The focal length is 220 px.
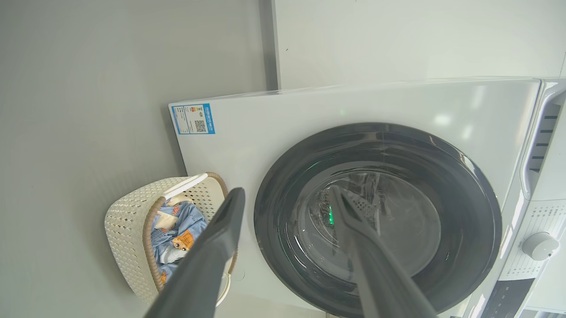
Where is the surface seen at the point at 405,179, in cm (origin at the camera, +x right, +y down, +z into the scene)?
(20.6, 4.5, 36.1)

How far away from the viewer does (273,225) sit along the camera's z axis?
0.443 metres

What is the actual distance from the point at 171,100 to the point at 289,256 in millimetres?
444

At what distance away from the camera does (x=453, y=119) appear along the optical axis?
11.76 inches

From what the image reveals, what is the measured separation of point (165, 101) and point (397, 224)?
0.567 metres

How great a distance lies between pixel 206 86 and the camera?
0.622 m

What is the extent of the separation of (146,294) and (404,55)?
90.3cm

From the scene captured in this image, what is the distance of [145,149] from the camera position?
45.2cm

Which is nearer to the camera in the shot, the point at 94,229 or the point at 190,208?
the point at 94,229

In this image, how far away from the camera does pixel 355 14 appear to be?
71.3 cm

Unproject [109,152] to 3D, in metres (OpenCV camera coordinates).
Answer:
(-0.311, 0.000, 0.384)

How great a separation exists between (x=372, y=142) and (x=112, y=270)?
0.506 meters

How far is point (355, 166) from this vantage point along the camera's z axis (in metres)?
0.360

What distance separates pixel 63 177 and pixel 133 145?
0.126 m

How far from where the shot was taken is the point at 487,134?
29.2cm

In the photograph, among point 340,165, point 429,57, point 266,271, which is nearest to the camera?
point 340,165

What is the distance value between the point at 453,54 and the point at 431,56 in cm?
6.0

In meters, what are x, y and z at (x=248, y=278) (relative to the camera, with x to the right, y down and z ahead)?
(-0.092, 0.346, 0.590)

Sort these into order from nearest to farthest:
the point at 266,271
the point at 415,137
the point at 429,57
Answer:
the point at 415,137 → the point at 266,271 → the point at 429,57

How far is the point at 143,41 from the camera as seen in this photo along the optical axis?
44.1cm

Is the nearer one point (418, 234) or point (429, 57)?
point (418, 234)

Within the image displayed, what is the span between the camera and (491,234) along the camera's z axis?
317mm

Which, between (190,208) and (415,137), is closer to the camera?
(415,137)
